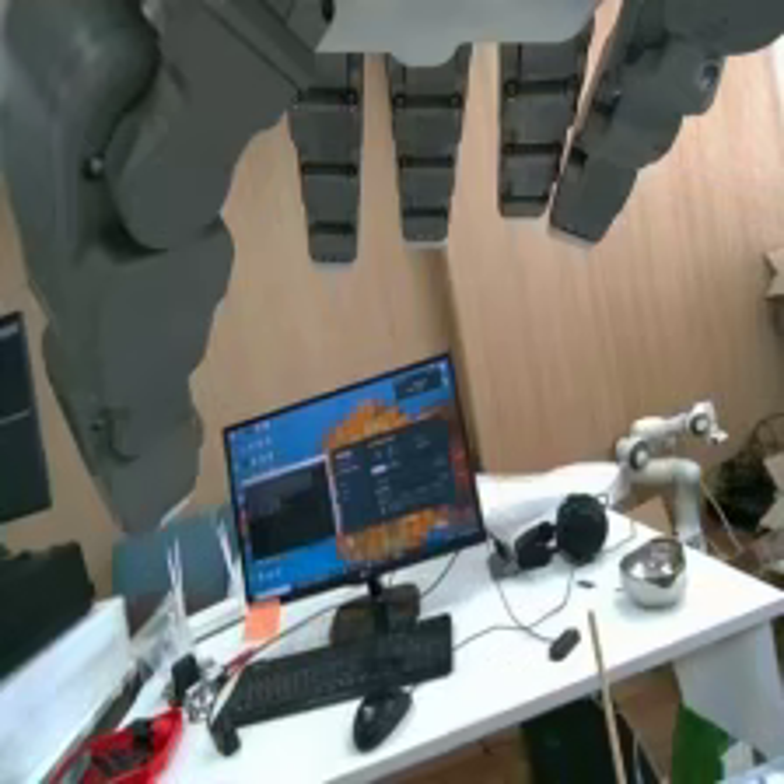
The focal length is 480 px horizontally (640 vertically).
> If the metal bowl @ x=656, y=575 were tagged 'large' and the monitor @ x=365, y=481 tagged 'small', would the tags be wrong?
yes
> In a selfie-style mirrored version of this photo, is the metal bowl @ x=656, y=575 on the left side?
yes
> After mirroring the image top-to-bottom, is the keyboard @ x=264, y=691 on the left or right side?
left
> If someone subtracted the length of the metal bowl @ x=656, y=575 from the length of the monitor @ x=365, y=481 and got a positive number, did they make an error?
no
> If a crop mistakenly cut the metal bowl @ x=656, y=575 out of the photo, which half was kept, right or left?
left
